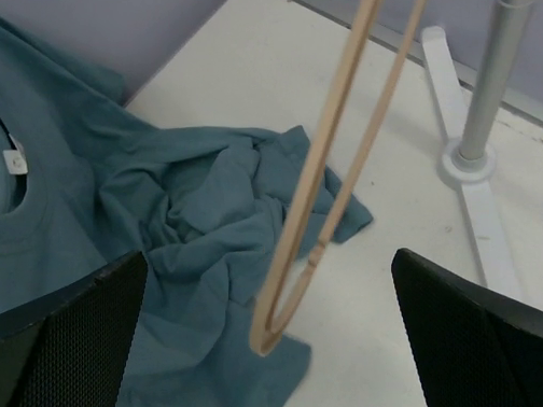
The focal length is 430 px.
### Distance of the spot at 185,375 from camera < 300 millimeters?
No

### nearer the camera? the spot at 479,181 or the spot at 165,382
The spot at 165,382

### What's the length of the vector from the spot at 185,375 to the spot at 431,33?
481 millimeters

